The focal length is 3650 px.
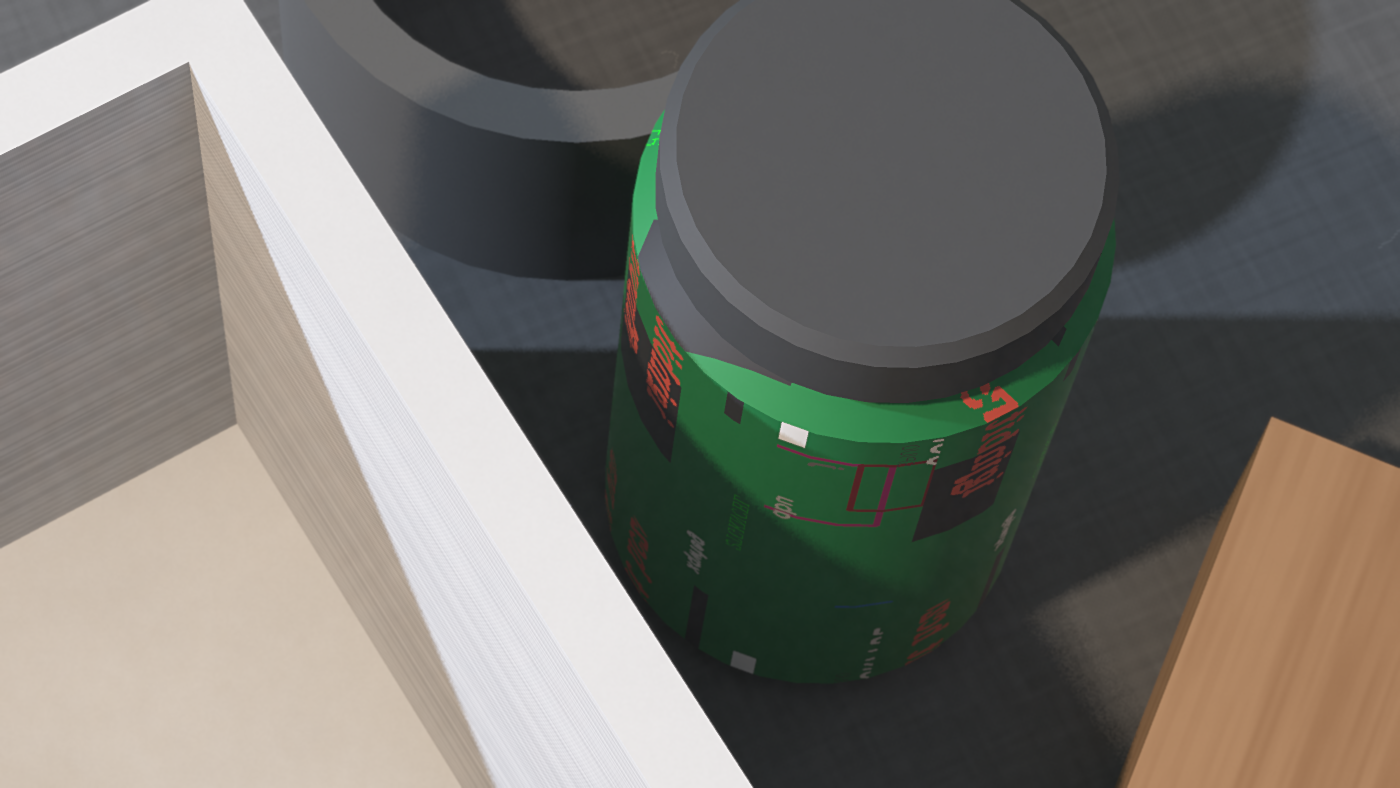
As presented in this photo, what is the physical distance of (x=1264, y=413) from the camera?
23.18 inches

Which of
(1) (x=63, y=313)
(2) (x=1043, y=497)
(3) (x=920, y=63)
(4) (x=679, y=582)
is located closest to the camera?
(3) (x=920, y=63)

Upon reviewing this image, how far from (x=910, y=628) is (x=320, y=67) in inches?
4.98

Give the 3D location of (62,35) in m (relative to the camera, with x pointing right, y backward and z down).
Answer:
(-0.105, -0.603, -0.059)

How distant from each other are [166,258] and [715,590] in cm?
9.4

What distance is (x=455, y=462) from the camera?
44.7cm

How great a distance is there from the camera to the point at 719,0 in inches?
24.15

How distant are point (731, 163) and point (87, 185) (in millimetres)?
86

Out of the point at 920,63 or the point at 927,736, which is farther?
the point at 927,736

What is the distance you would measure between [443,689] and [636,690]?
93mm

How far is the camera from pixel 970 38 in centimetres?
47.5

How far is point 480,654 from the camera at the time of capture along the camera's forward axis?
19.14 inches

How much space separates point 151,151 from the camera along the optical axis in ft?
1.58

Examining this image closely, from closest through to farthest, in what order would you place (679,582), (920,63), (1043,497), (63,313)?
(920,63), (63,313), (679,582), (1043,497)

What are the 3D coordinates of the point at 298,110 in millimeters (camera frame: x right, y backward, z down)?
(-51, -465, -36)

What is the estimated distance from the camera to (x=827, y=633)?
53.9 cm

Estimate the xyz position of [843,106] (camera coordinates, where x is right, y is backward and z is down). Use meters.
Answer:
(0.018, -0.470, -0.037)

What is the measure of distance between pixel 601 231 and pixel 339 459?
8.3 cm

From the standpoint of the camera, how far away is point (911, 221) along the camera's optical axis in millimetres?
464

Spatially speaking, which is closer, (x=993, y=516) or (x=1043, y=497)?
(x=993, y=516)

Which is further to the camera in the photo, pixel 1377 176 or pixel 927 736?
pixel 1377 176

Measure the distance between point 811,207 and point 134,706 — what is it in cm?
15.2

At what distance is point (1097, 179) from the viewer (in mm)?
468
